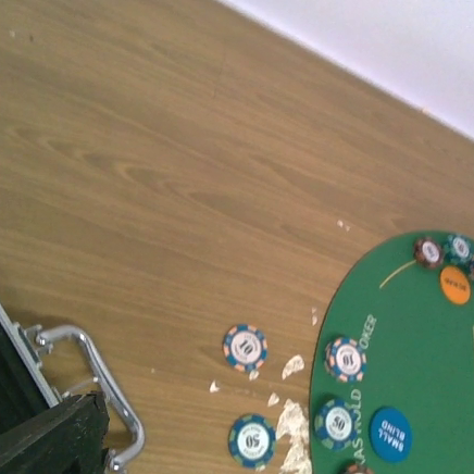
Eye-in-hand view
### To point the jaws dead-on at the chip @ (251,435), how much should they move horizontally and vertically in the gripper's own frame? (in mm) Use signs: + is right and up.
-39, -197

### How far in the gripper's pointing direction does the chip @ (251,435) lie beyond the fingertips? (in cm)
17.7

